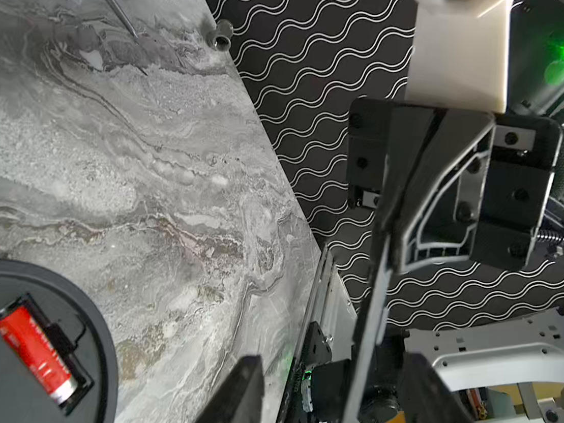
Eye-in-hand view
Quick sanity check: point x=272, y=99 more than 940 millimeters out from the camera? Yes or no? No
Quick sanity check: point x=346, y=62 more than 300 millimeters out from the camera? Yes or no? Yes
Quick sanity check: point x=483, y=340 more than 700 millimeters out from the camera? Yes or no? No
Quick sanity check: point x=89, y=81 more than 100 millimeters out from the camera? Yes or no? Yes
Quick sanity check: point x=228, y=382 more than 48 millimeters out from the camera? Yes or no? Yes
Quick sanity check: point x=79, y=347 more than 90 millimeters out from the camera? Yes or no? Yes
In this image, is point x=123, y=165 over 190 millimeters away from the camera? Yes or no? Yes
